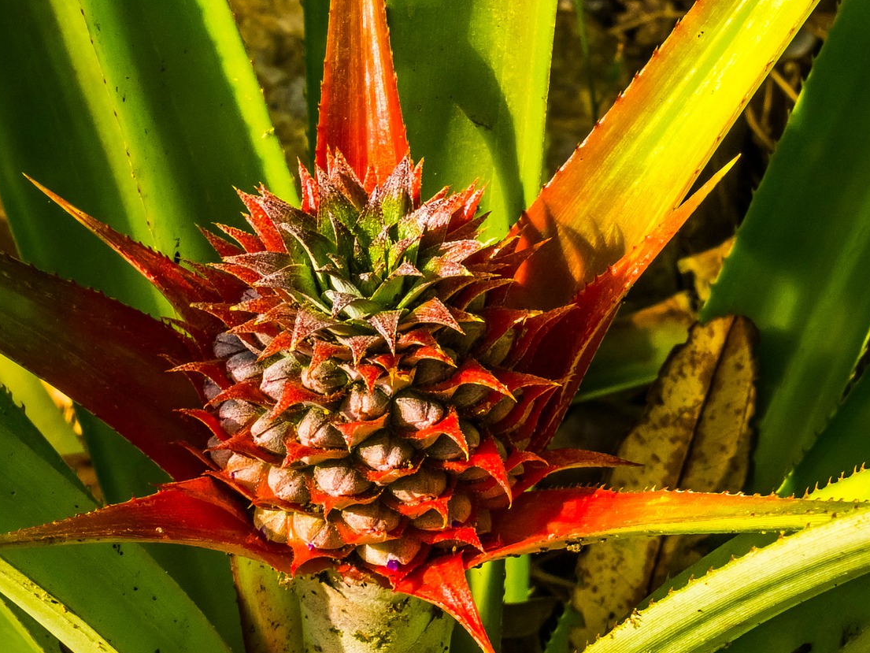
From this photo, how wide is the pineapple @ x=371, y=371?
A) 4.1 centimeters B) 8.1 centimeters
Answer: B
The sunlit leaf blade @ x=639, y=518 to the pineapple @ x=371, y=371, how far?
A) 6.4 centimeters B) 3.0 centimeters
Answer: A
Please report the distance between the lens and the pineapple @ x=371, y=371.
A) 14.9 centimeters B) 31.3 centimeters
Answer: B
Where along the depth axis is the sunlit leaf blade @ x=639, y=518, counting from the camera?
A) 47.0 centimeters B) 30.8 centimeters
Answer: B
